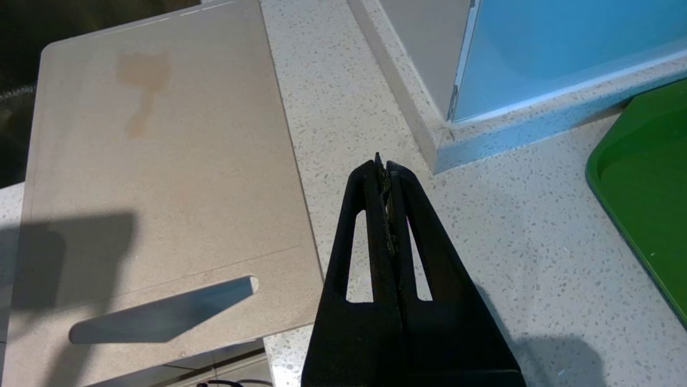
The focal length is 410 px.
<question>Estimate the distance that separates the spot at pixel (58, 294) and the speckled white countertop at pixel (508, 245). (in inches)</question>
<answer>The distance separating the spot at pixel (58, 294) and the speckled white countertop at pixel (508, 245) is roughly 14.5 inches.</answer>
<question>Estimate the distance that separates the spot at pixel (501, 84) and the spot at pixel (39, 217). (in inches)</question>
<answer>The distance separating the spot at pixel (501, 84) and the spot at pixel (39, 217) is roughly 16.2 inches.</answer>
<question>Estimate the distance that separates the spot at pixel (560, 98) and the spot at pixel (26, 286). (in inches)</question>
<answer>The distance separating the spot at pixel (560, 98) and the spot at pixel (26, 286) is roughly 18.3 inches.</answer>
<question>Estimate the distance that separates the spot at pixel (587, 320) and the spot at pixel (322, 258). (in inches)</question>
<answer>The distance separating the spot at pixel (587, 320) and the spot at pixel (322, 258) is roughly 7.8 inches.</answer>
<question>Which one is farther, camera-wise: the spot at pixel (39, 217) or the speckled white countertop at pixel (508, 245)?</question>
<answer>Between the spot at pixel (39, 217) and the speckled white countertop at pixel (508, 245), the greater distance from the camera belongs to the spot at pixel (39, 217).</answer>
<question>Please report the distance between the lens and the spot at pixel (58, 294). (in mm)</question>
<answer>Relative to the camera, the spot at pixel (58, 294) sits at a depth of 340 millimeters.</answer>
